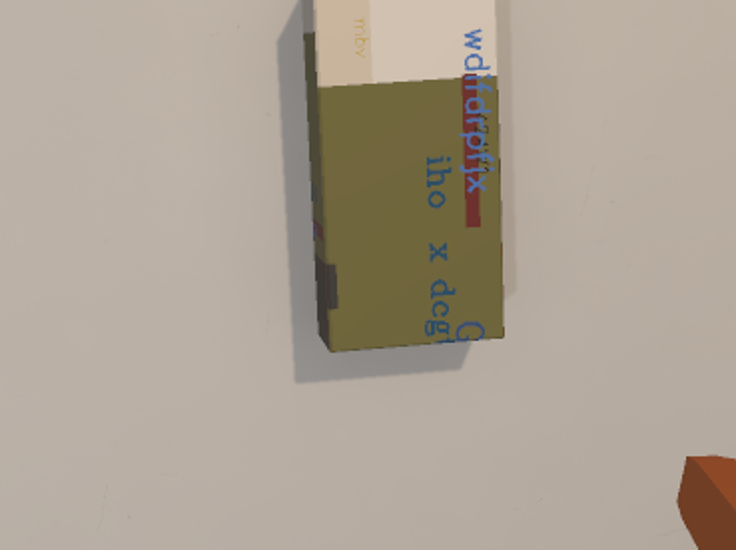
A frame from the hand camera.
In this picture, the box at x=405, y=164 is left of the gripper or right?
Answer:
right
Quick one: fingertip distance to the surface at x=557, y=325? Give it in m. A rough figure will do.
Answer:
0.27 meters
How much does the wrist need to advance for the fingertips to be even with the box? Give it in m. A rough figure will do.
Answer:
0.21 meters
